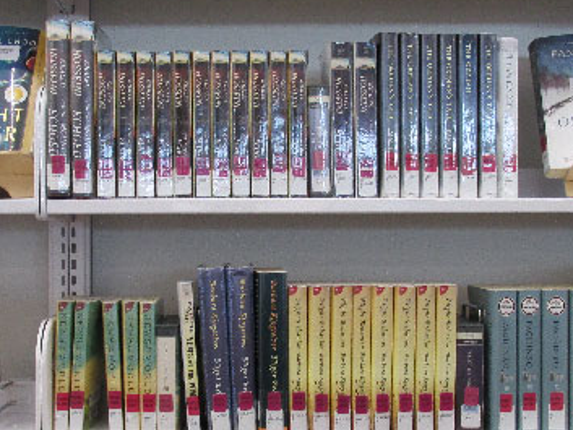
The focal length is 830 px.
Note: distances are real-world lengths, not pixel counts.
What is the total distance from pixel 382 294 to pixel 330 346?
14 centimetres

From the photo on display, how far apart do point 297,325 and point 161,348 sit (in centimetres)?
26

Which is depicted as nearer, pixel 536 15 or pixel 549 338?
pixel 549 338

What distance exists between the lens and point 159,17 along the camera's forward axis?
1.87m

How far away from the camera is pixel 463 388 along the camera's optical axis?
5.16 feet

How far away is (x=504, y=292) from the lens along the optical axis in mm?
1582

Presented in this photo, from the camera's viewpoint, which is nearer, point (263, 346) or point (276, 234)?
point (263, 346)

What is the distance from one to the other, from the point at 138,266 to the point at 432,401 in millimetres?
716

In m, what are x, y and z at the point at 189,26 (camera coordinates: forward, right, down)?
(1.88, -0.22, -0.42)

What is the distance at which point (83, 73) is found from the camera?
1.52m

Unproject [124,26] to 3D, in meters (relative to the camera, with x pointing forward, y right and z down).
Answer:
(1.86, -0.37, -0.42)

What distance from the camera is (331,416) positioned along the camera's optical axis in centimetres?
154

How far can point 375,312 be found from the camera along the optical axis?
1559mm

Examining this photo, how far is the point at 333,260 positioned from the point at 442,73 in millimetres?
511

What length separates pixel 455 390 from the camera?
5.16 ft

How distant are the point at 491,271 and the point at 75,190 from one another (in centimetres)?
95

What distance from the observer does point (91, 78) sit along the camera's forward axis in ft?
5.03

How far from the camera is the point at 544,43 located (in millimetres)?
1716

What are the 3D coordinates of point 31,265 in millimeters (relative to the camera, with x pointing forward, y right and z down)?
(1845, -574, 113)

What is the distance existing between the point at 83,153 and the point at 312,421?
0.65 m

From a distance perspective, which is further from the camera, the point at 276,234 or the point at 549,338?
the point at 276,234
